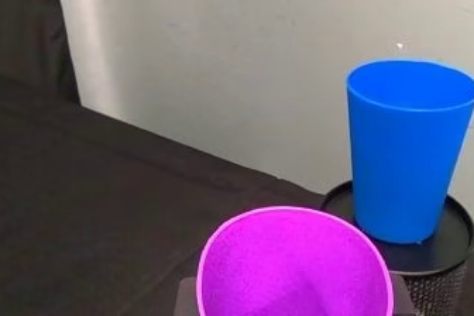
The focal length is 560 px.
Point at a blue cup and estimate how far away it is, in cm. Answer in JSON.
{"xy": [398, 162], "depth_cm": 26.3}
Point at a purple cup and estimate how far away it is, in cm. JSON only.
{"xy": [295, 292], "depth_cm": 16.7}
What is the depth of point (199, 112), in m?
0.99
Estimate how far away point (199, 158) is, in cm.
55.0
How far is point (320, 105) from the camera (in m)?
0.83
